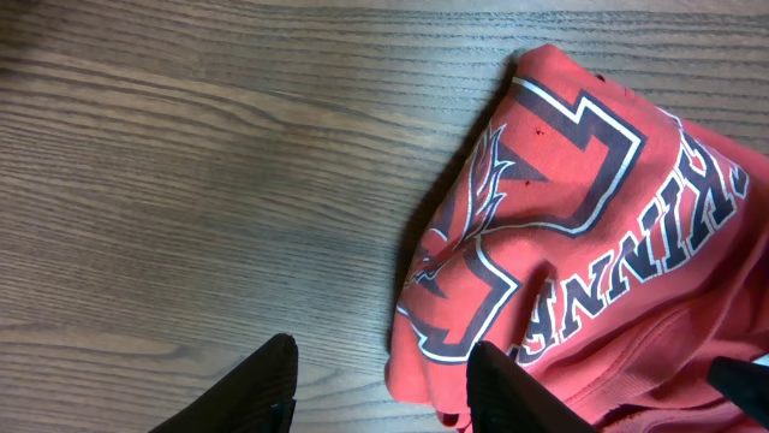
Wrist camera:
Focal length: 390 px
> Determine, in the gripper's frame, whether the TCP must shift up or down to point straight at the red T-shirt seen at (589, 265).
down
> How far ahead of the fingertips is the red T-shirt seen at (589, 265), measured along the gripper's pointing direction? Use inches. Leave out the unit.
3.0
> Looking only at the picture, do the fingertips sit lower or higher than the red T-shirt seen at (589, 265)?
lower
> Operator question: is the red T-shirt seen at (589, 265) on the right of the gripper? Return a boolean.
true
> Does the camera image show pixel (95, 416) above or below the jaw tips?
below
